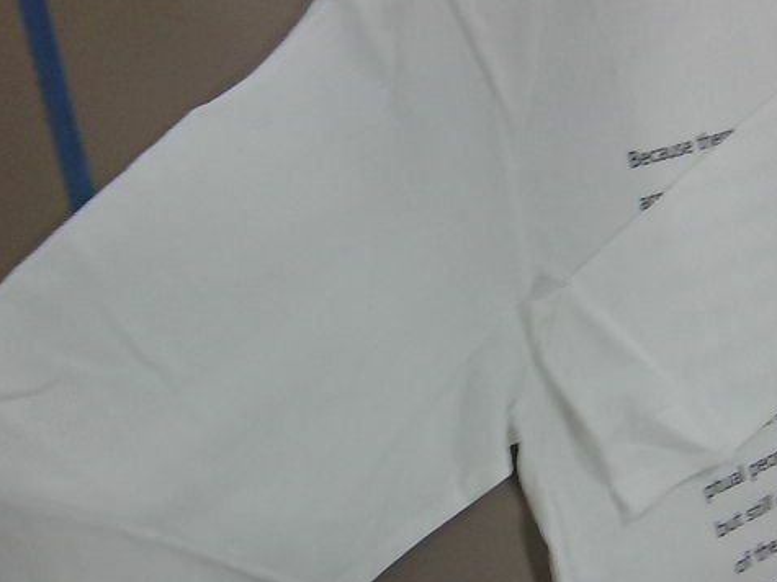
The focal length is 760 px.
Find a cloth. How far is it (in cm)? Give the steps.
Pixel: (287, 345)
Endpoints: (208, 105), (568, 507)
Span in pixels = √((568 − 208)² + (507 − 105)²) = 540 px
Physical span ≈ 24.7 cm
Distance from the camera = focal length × physical span ÷ span in pixels = 760 × 24.7 ÷ 540 = 34.8 cm
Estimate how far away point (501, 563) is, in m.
0.356
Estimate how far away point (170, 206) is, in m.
0.305
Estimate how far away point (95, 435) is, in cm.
28.8
